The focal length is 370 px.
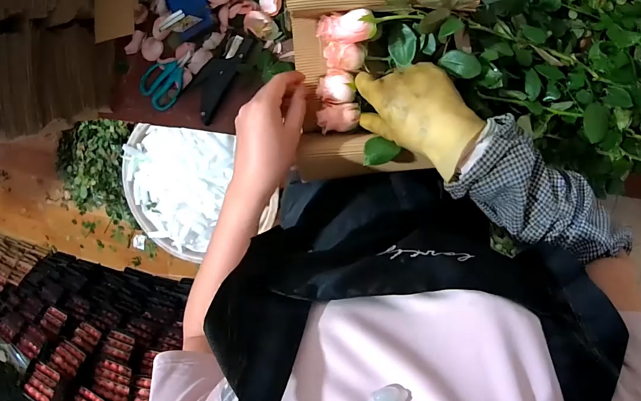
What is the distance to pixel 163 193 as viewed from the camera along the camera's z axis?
113.8cm

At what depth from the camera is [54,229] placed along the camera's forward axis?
1.715 metres

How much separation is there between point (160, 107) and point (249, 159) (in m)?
0.318

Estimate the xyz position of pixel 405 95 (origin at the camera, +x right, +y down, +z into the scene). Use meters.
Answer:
(0.081, -0.101, 0.335)

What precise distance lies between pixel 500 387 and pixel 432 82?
27.8 cm

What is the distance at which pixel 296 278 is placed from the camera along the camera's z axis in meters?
0.264

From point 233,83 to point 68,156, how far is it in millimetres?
1496

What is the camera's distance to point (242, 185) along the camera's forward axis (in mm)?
369

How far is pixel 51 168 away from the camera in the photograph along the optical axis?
160.5cm

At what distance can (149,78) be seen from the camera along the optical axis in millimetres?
557

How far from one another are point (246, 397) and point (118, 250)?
6.205ft

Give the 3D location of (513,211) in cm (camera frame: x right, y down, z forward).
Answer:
(18.4, 1.3, 31.6)

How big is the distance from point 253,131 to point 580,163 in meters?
0.487

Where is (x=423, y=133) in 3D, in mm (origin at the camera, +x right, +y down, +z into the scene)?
(98, -64, 336)

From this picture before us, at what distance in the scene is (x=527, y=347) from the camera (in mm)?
191

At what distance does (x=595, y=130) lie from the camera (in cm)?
40.7

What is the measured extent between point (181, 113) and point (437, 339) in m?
0.532

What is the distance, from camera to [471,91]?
398 millimetres
